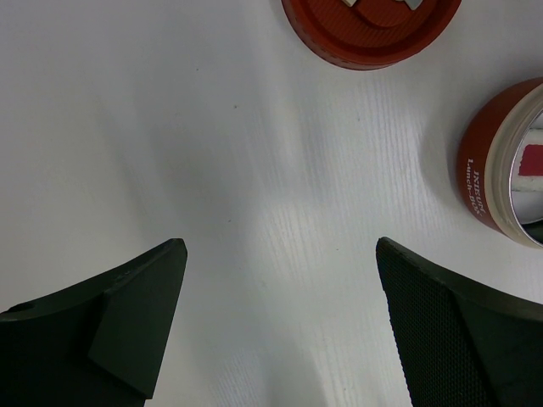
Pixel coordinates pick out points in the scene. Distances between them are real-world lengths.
**Give an estimate of the distance between the spot at (182, 259) and the spot at (503, 183).**
19.6 cm

**Report the depth value at the spot at (99, 156).**
22.2 cm

**Is the camera closer to the spot at (182, 259) than to the spot at (485, 113)? Yes or no?**
Yes

**Which is nearer to the camera, would you say: the spot at (357, 318) or the spot at (299, 135)?**
The spot at (299, 135)

**From this vantage point, how far off is the spot at (72, 73)?**
20.8 cm

**Camera distance of the spot at (503, 183)?**
20.5 cm

